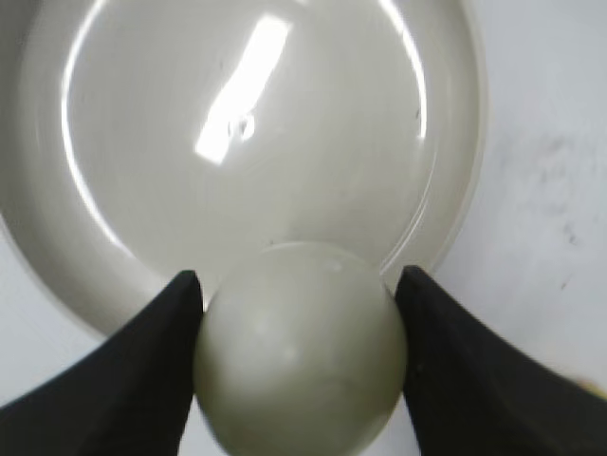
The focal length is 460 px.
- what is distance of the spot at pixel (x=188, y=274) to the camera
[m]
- Approx. 0.117 m
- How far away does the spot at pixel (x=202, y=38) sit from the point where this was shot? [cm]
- Approx. 20.7 cm
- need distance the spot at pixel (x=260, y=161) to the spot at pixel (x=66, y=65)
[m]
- Approx. 0.096 m
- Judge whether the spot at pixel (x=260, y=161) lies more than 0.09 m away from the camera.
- Yep
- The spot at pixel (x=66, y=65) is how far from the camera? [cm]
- Approx. 21.0 cm
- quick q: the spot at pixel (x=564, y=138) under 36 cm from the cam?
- Yep
